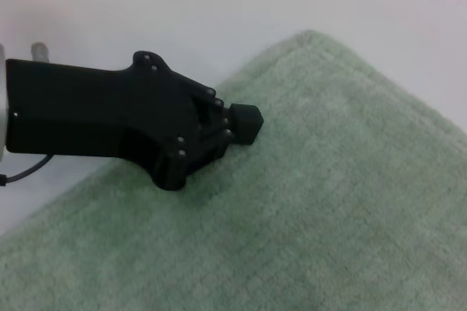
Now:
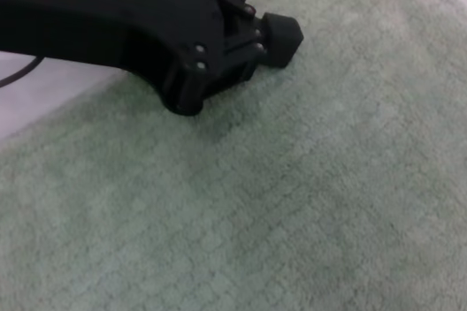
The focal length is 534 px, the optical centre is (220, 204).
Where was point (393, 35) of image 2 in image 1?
[337, 114]
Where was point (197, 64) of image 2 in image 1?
[179, 152]
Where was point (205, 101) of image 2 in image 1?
[189, 177]
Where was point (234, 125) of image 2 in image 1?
[214, 194]
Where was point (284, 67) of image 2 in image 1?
[251, 144]
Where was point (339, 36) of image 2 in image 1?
[294, 117]
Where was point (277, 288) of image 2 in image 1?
out of view
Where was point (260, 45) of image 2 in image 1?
[229, 131]
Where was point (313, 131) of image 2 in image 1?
[278, 195]
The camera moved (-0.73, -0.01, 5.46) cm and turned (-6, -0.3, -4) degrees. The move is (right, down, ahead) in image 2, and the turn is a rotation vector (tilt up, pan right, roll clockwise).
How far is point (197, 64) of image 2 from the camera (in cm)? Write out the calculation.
In image 1: (179, 152)
Lens distortion: small
Without the rotation = (179, 152) rotated by (6, 0.3, 4) degrees = (187, 92)
Parallax in y = 92 - 64 = 28 px
Pixels from centre = 92 - 204 = -112 px
Depth = (focal length * move down - pixels from centre * move ahead) / parallax = (534 * (-0.01) - (-112) * 5.46) / 28 = (-5.34 - (-611.52)) / 28 = 606.18 / 28 = 21.6 cm
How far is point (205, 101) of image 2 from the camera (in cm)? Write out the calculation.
In image 1: (189, 177)
Lens distortion: small
Without the rotation = (189, 177) rotated by (6, 0.3, 4) degrees = (195, 118)
Parallax in y = 118 - 101 = 17 px
Pixels from centre = 118 - 204 = -86 px
Depth = (focal length * move down - pixels from centre * move ahead) / parallax = (534 * (-0.01) - (-86) * 5.46) / 17 = (-5.34 - (-469.56)) / 17 = 464.22 / 17 = 27.3 cm
